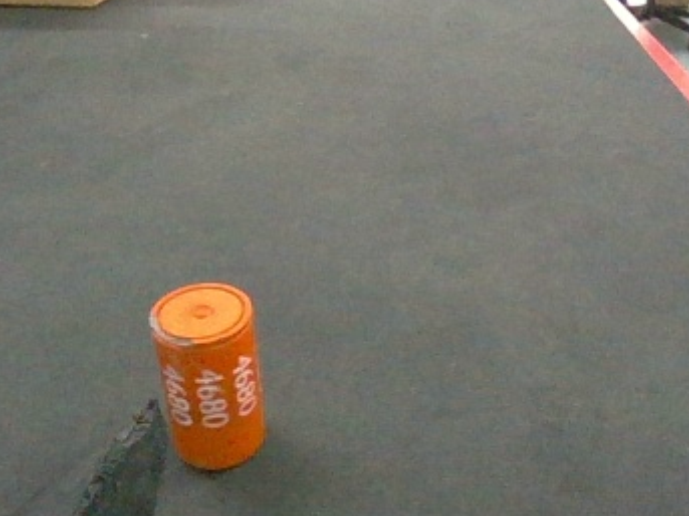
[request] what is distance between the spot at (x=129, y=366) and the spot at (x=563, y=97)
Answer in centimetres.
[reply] About 59.1 centimetres apart.
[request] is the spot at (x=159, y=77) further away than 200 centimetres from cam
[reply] Nope
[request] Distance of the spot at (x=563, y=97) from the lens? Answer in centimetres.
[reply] The camera is 87.0 centimetres from the spot at (x=563, y=97).
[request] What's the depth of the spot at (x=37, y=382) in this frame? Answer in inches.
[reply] Maybe 17.9 inches.
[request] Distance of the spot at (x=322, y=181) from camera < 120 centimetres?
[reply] Yep
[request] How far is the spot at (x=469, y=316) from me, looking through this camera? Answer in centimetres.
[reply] 50.6 centimetres or so.
